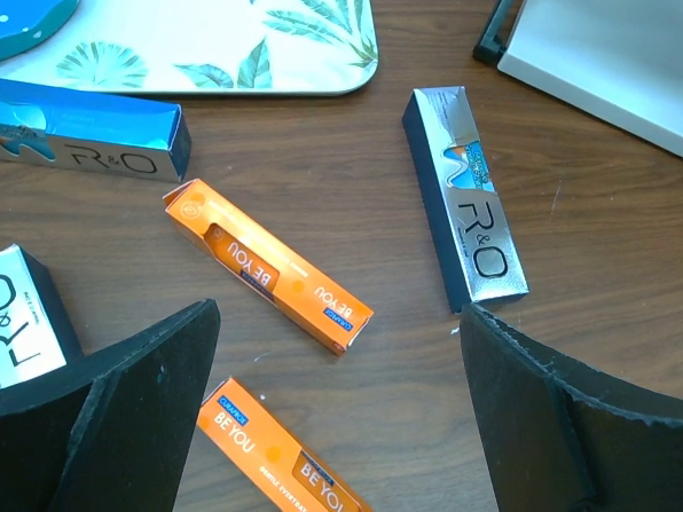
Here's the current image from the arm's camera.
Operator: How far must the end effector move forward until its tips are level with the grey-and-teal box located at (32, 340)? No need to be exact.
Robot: Approx. 5 cm.
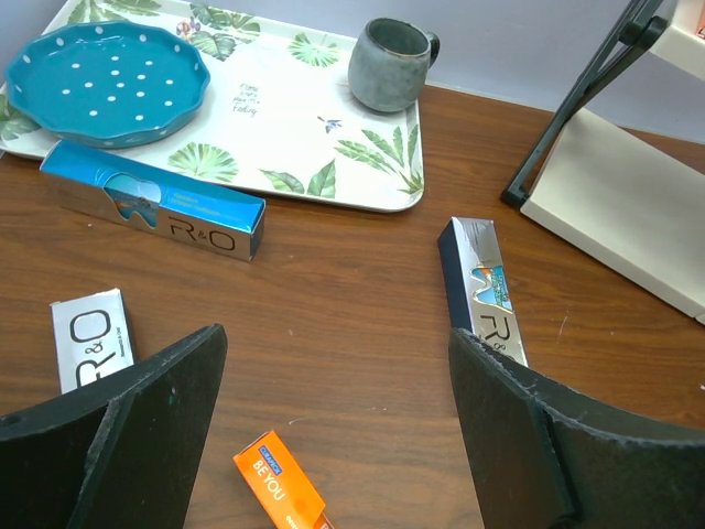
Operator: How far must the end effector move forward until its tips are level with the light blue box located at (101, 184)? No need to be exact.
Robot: Approx. 22 cm.
